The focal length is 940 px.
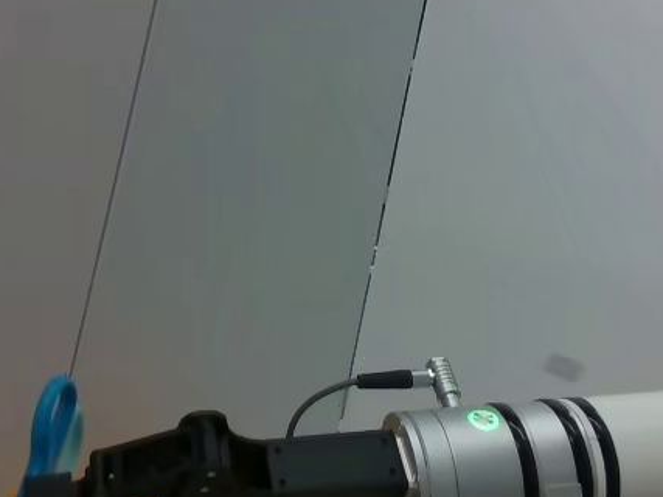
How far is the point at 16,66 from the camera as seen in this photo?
507 millimetres

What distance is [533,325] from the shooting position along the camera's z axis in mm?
878

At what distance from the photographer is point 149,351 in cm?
64.3

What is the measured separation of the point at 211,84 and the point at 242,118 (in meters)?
0.049

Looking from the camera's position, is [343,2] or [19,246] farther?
[343,2]

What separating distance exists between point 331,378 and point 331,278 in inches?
3.91

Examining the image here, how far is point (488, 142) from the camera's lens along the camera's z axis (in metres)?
0.922

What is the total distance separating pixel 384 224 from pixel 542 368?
0.208m

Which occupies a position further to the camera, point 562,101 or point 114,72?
point 562,101

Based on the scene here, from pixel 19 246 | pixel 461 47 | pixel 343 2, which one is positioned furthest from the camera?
pixel 461 47

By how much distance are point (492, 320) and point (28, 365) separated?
0.479 m

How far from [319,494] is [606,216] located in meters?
0.583

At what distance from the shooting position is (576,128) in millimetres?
890

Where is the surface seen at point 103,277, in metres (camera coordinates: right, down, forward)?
(-0.144, 0.018, 0.591)

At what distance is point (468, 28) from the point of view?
95.1 centimetres

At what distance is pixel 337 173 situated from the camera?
858 millimetres

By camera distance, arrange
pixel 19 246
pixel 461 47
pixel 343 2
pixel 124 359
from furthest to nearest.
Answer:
1. pixel 461 47
2. pixel 343 2
3. pixel 124 359
4. pixel 19 246

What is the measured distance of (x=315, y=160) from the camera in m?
0.820

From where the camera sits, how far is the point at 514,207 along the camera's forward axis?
902mm

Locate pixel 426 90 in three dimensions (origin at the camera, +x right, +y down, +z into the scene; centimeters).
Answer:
(9.5, -15.9, 95.9)

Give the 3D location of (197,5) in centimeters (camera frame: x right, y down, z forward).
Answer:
(-9.2, -16.7, 64.4)

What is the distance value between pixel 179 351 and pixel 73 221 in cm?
15.2
